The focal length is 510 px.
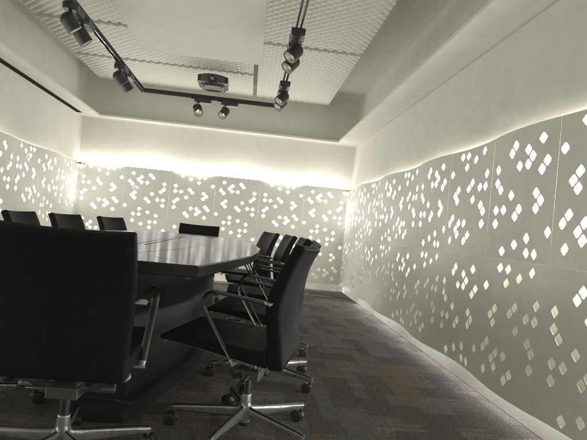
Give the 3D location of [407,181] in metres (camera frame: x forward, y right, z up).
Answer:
(4.53, 1.02, 0.34)

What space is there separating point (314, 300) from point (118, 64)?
10.7 ft

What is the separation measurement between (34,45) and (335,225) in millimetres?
4101

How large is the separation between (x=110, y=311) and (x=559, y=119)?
1.97m

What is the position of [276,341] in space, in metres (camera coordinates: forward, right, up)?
(1.77, -0.06, -0.42)

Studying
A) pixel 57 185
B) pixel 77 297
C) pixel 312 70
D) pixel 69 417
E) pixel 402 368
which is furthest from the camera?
pixel 57 185

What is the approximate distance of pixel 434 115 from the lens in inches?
158

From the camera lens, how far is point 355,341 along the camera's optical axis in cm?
386

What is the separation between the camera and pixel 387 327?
4.59 metres

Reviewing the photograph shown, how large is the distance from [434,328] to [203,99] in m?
3.30

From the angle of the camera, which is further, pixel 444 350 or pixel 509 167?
pixel 444 350

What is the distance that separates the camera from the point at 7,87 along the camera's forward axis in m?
4.70

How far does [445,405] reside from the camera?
255cm

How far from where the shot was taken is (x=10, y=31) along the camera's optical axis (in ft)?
15.3

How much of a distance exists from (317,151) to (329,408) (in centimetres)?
504

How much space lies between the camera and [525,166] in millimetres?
2435

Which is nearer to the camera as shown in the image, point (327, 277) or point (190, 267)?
point (190, 267)

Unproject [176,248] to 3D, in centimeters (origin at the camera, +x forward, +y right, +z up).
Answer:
(253, -58, -14)

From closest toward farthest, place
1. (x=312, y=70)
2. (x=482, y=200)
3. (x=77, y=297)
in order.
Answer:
1. (x=77, y=297)
2. (x=482, y=200)
3. (x=312, y=70)

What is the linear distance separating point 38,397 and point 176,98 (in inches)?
213

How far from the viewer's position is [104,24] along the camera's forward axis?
4.64 m

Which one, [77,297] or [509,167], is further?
[509,167]

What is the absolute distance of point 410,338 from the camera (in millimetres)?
4046
